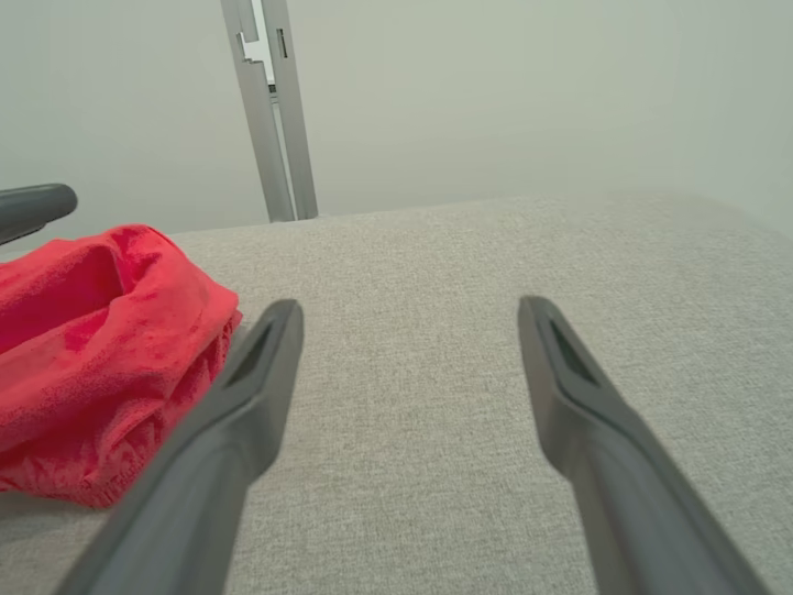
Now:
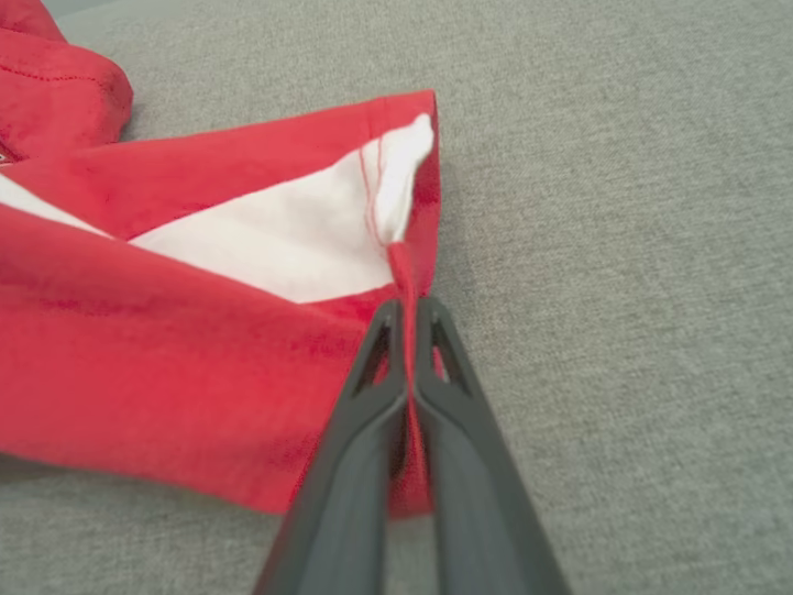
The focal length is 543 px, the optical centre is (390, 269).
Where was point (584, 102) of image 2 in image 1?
[474, 390]
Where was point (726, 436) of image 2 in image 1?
out of view
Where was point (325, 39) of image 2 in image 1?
[313, 315]
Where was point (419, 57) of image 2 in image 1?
[375, 341]
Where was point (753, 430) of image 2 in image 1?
out of view
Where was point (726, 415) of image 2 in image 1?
out of view
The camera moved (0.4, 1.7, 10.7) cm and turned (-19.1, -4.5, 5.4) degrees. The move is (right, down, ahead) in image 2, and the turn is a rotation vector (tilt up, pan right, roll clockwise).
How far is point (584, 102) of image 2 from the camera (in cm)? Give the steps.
Match in image 1: (474, 390)
Lens distortion: small
Corrected for the turn = (474, 390) rotated by (19.1, 4.5, -5.4) degrees = (519, 197)
Shift in y = 197 − 102 = 95 px
Pixels from centre = 197 − 269 = -72 px
Depth = (focal length × move down − pixels from centre × move ahead) ÷ shift = (543 × 1.7 − (-72) × 10.7) ÷ 95 = (923.1 − (-770.4)) ÷ 95 = 1693.5 ÷ 95 = 17.8 cm
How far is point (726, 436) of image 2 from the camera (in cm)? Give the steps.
Match in image 1: out of view, so can't triangulate
Depth by eye ≈ 11.2 cm
